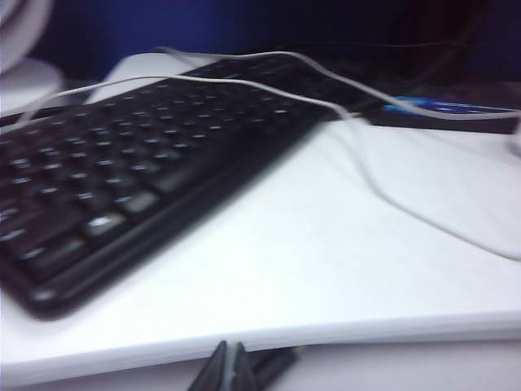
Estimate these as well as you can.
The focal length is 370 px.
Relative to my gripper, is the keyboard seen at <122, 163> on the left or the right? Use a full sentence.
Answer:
Relative to the gripper, the keyboard seen at <122, 163> is on the left.
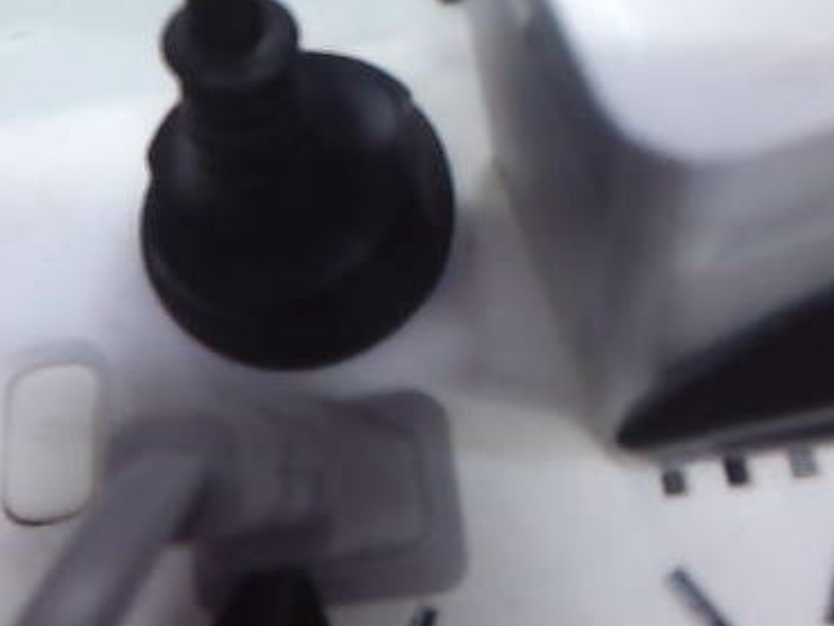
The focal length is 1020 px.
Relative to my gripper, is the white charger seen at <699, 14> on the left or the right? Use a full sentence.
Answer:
Relative to the gripper, the white charger seen at <699, 14> is on the right.
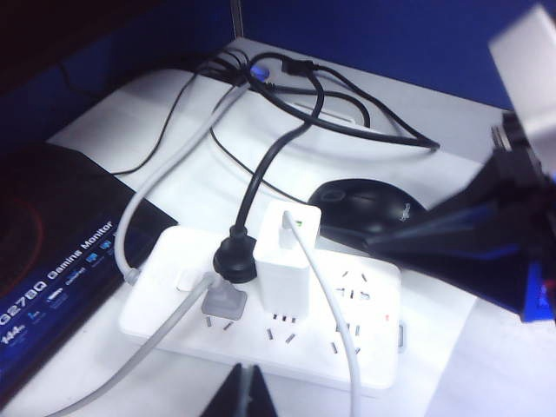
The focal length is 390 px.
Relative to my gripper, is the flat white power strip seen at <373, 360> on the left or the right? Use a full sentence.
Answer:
Relative to the gripper, the flat white power strip seen at <373, 360> is on the right.
